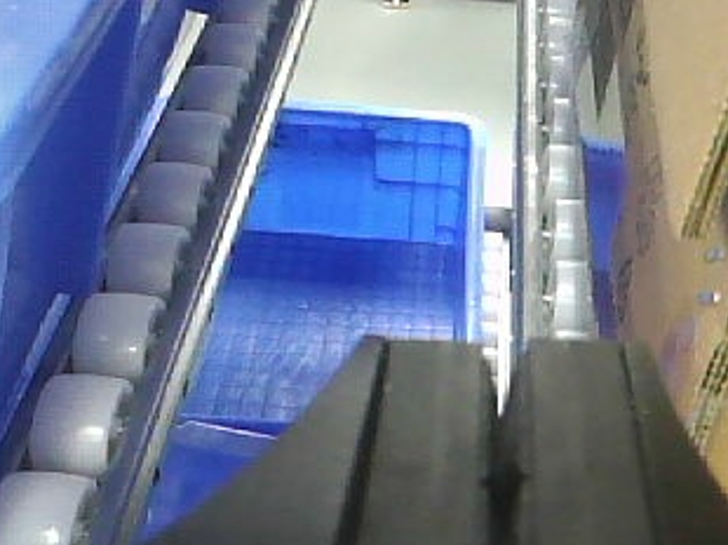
the spot at [184, 113] depth estimate (centimetres):
48
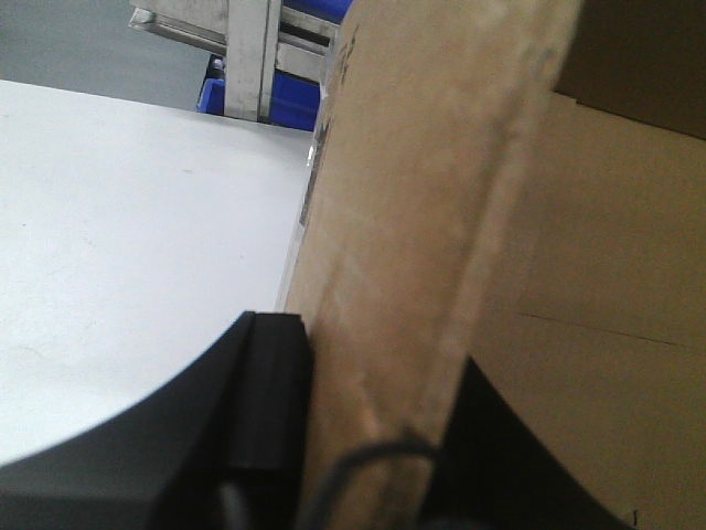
the grey steel rack at pixel [248, 50] depth estimate (centimetres):
73
